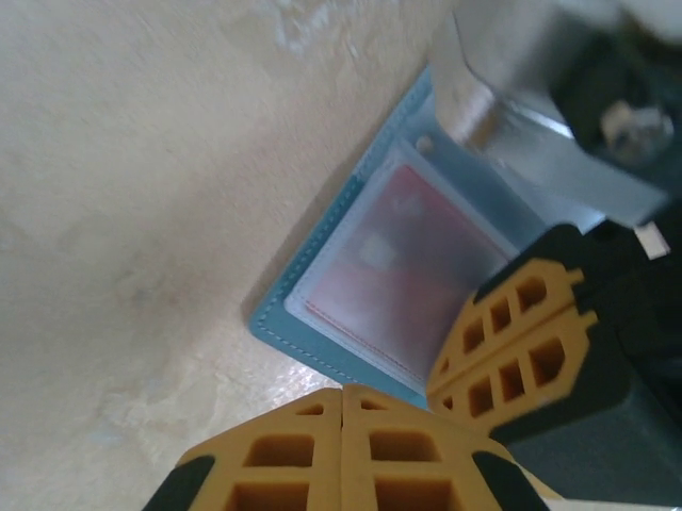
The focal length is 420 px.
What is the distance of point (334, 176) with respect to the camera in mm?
131

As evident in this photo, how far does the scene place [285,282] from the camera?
0.417 feet

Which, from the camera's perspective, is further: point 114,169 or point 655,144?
point 114,169

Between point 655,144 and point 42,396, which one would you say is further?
point 42,396

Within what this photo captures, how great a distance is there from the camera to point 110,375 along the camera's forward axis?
0.395 feet

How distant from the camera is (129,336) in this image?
120 millimetres

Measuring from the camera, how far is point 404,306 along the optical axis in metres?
0.140

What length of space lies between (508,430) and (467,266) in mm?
61

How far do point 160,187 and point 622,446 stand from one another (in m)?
0.126

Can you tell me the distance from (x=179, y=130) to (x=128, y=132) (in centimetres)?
1.3

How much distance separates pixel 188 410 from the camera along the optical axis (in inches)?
5.10

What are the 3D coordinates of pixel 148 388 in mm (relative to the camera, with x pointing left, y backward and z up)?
(57, -125, -41)

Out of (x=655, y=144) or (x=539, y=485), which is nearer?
(x=655, y=144)

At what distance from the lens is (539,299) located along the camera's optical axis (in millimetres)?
117

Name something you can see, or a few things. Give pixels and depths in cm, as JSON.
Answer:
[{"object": "red credit card", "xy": [395, 256], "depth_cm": 13.6}]

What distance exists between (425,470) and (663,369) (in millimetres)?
49

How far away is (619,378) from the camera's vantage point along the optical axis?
7.8 cm

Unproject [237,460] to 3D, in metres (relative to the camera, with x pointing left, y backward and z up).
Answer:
(0.015, -0.063, -0.032)
